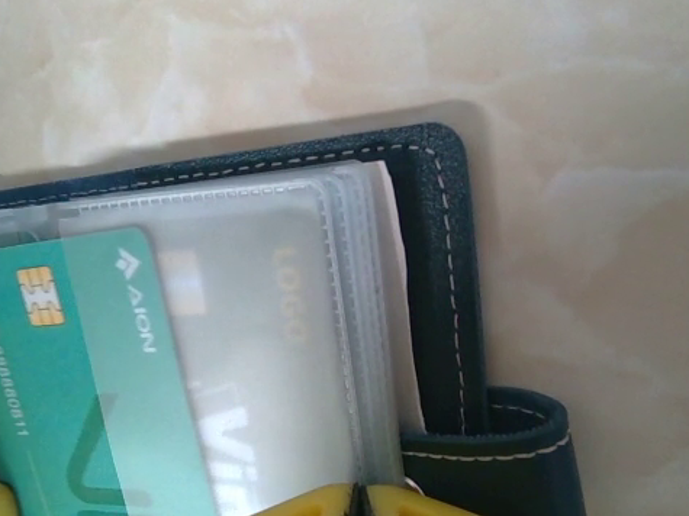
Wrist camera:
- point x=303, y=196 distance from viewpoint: 8.3 centimeters
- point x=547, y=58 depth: 7.7 centimeters
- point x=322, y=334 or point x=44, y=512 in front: point x=322, y=334
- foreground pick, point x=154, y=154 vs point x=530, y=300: point x=530, y=300
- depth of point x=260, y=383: 9.1 centimeters
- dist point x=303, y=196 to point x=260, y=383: 3.1 centimeters
